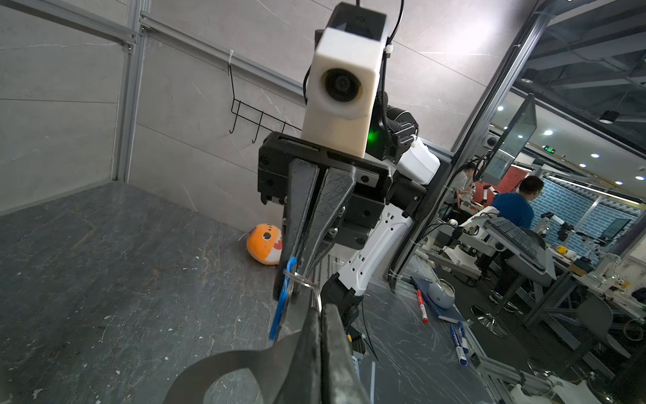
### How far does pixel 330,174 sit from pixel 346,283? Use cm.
39.2 centimetres.

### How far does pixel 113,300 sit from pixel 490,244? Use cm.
99.9 centimetres.

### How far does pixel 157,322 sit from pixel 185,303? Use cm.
5.6 centimetres.

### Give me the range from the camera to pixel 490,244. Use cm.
74.0 centimetres.

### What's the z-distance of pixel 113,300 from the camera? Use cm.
43.0 centimetres.

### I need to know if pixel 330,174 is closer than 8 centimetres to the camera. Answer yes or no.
No.

